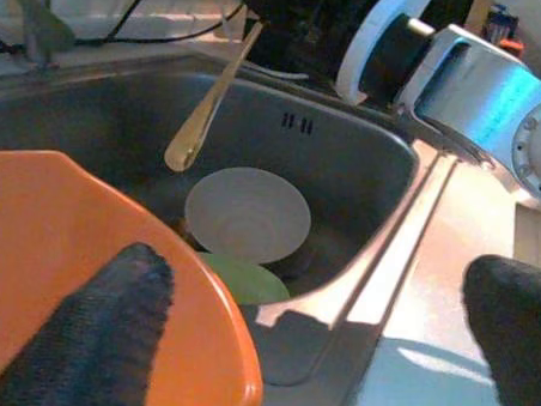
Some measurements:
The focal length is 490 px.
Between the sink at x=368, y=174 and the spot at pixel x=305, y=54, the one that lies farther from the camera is the sink at x=368, y=174.
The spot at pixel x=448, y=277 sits 13 inches from the camera.
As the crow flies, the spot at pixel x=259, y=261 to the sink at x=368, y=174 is 7 inches.
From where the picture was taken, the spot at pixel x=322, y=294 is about 11 inches away.
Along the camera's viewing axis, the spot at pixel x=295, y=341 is 9 inches out.
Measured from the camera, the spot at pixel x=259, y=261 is 23 inches away.
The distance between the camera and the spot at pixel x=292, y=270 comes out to 23 inches.
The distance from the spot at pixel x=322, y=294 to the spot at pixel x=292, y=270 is 12 inches.
